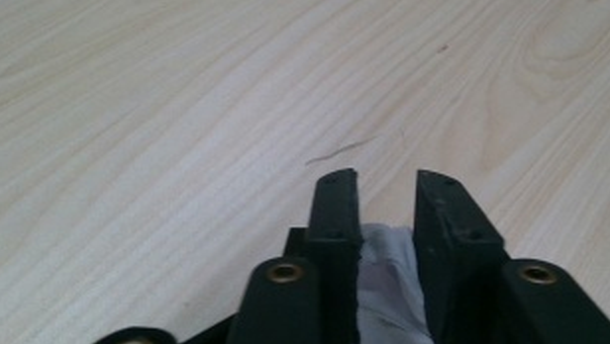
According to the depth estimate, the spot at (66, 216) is 17.7 cm from the camera.
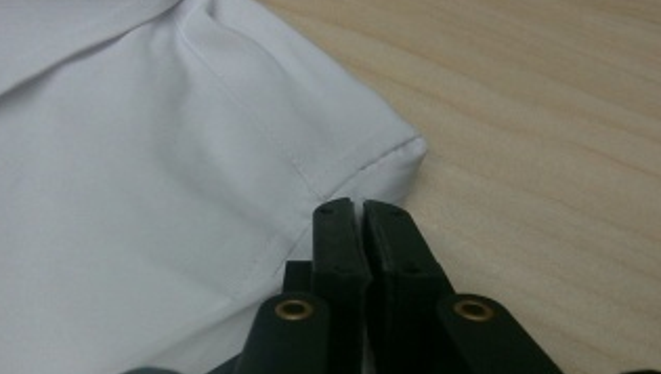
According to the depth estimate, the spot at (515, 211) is 12.3 cm from the camera.
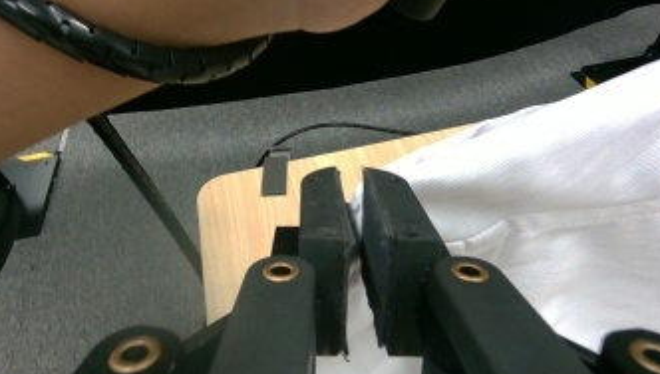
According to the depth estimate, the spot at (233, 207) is 35.2 cm from the camera.
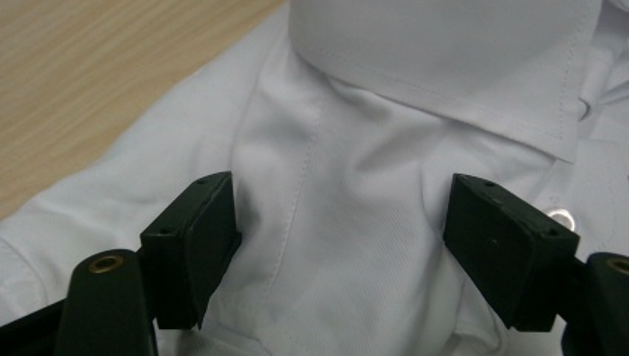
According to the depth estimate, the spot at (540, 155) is 10.6 cm from the camera.
